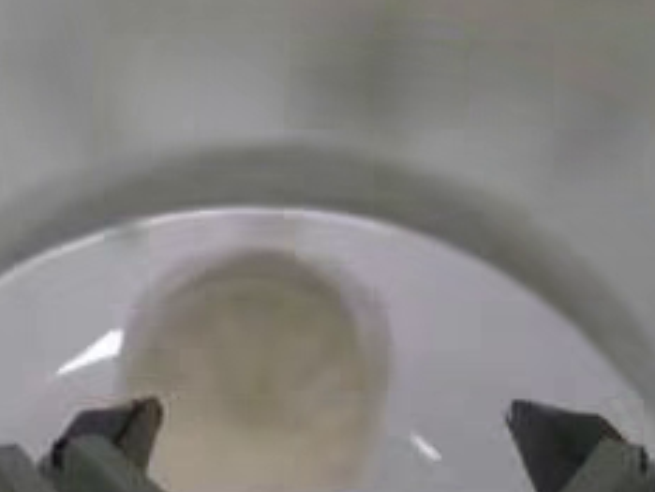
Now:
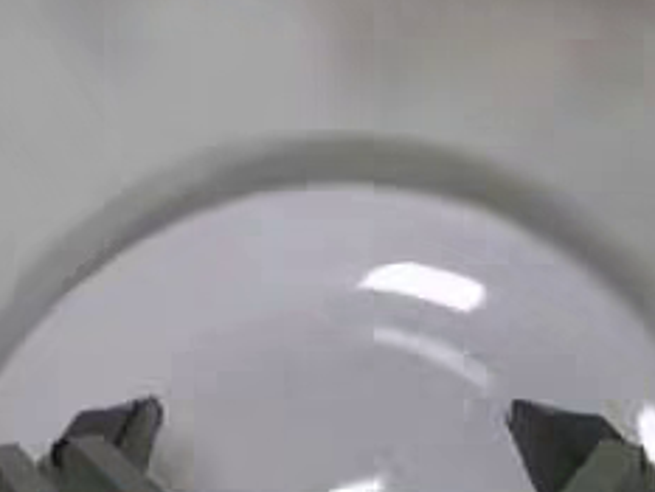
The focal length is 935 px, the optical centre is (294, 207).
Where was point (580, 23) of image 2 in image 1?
[527, 5]
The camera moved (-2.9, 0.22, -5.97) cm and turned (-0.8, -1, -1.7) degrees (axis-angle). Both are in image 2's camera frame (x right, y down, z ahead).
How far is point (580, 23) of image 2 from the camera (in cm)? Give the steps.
Match in image 1: (527, 5)
Lens distortion: small
Without the rotation = (527, 5) rotated by (0.8, 1, 1.7) degrees = (551, -2)
Parallax in x = 551 - 580 = -29 px
Pixels from centre = 551 - 294 = 257 px
Depth = (focal length × move right - pixels from centre × move ahead) / parallax = (935 × (-2.9) - 257 × (-5.97)) / (-29) = (-2711.5 - (-1534.29)) / (-29) = -1177.21 / (-29) = 40.6 cm
